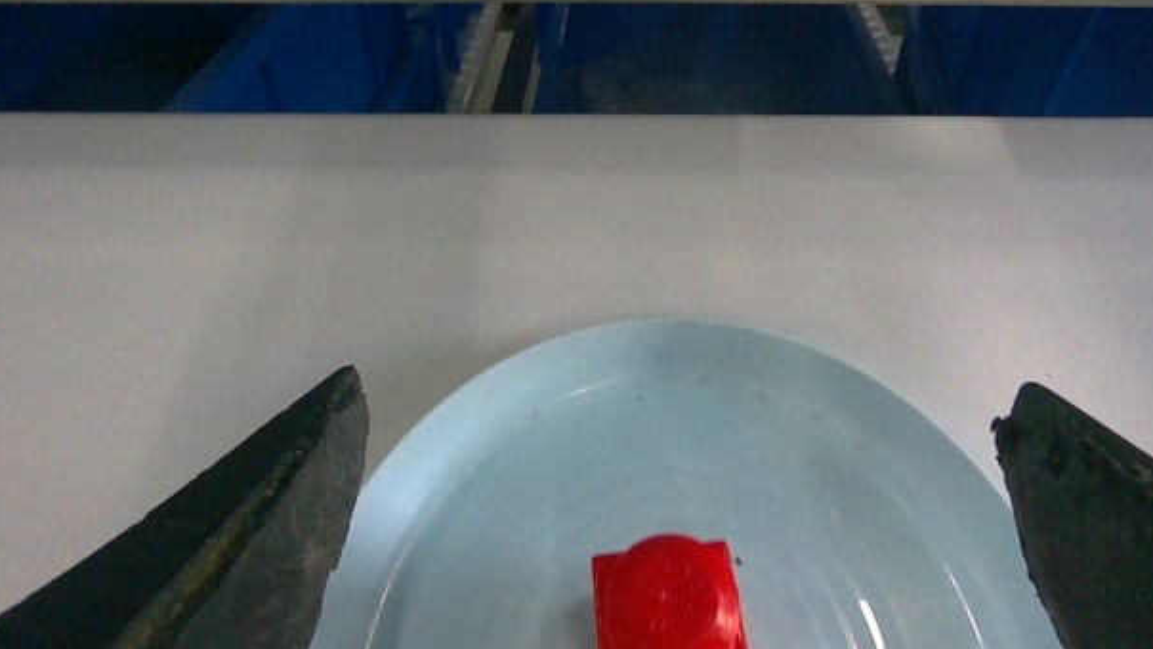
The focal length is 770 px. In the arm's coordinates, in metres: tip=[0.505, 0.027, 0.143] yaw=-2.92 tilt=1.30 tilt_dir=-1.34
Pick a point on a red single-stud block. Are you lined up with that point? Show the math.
Red single-stud block: at (672, 613)
Where the gripper would land if lowered straight down: (670, 574)
Gap right in the picture ≈ 0.000 m
Gap up in the picture ≈ -0.005 m
Picture right, in the arm's axes = (cos(yaw), sin(yaw)) = (cos(-2.92), sin(-2.92)) = (-0.976, -0.220)
Picture up, in the arm's axes = (-sin(yaw), cos(yaw)) = (0.220, -0.976)
Move = gap right × picture right + gap up × picture up = 0.000 × (-0.976, -0.220) + (-0.005) × (0.220, -0.976) = (-0.001, 0.005) m
Target = tip + move = (0.505, 0.027) + (-0.001, 0.005) = (0.504, 0.032) m
Length of the move = √((-0.001)² + 0.005²) = 0.005 m
Lined up (within 0.02 m)? 0.005 < 0.02, so yes
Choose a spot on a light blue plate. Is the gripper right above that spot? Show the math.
Light blue plate: at (621, 438)
Where the gripper would land if lowered straight down: (670, 574)
Gap right in the picture ≈ -0.012 m
Gap up in the picture ≈ 0.058 m
Picture right, in the arm's axes = (cos(yaw), sin(yaw)) = (cos(-2.92), sin(-2.92)) = (-0.976, -0.220)
Picture up, in the arm's axes = (-sin(yaw), cos(yaw)) = (0.220, -0.976)
Move = gap right × picture right + gap up × picture up = -0.012 × (-0.976, -0.220) + 0.058 × (0.220, -0.976) = (0.024, -0.054) m
Target = tip + move = (0.505, 0.027) + (0.024, -0.054) = (0.529, -0.027) m
Length of the move = √(0.024² + (-0.054)²) = 0.059 m
Lined up (within 0.02 m)? 0.059 ≥ 0.02, so no
